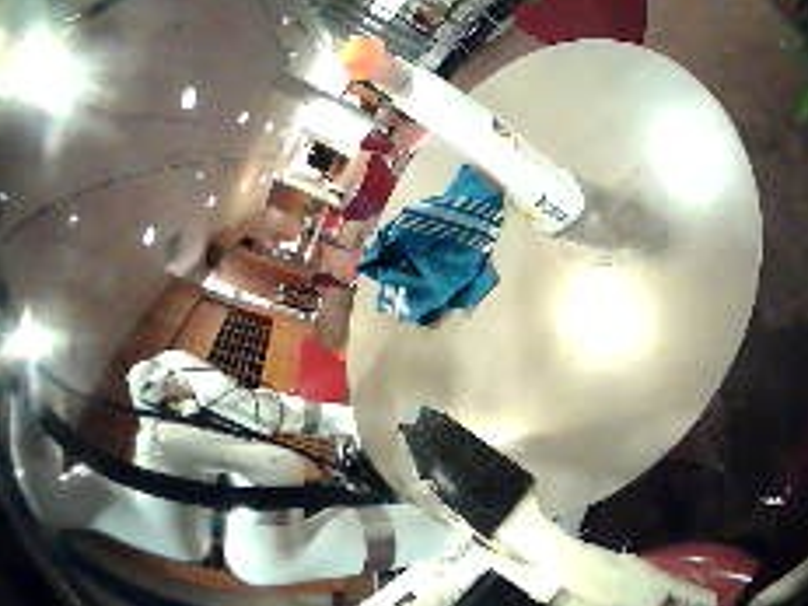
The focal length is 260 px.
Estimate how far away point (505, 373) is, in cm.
29.8
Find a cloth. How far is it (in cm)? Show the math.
Location: (428, 260)
Opposite edges: (407, 208), (479, 303)
Span in the image = sqrt((479 - 407)**2 + (303 - 208)**2) = 119 px
Physical span ~ 17.1 cm
Distance from the camera = focal length * physical span / span in the image = 260 * 17.1 / 119 = 37.4 cm
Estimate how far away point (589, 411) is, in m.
0.205
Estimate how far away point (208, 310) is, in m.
3.192
